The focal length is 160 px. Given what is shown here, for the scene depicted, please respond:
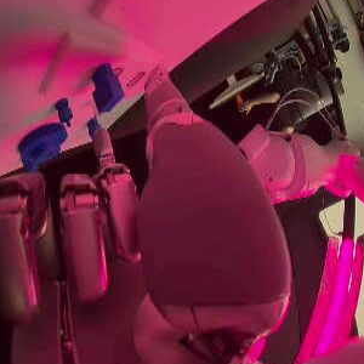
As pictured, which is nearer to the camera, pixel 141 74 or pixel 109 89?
pixel 109 89

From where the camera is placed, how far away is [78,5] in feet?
0.17

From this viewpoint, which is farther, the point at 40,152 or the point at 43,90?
the point at 40,152

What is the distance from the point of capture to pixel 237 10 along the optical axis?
133 mm

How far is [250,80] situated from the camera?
1.30 meters

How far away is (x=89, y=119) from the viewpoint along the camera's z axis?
0.639ft

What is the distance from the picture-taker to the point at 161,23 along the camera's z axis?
0.319 feet

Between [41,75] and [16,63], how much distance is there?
0.078ft

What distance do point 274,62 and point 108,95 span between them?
1311mm

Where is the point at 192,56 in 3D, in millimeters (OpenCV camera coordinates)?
(20, -141, 205)

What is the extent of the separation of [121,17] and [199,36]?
0.367 feet

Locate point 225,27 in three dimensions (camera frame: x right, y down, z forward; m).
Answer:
(0.060, -0.147, 0.161)

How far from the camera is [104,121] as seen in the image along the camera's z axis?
0.776 feet

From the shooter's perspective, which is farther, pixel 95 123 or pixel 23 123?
pixel 95 123

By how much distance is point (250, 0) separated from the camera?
0.405 feet

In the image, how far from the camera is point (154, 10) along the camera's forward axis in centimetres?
8.0

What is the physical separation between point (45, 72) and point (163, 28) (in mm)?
92
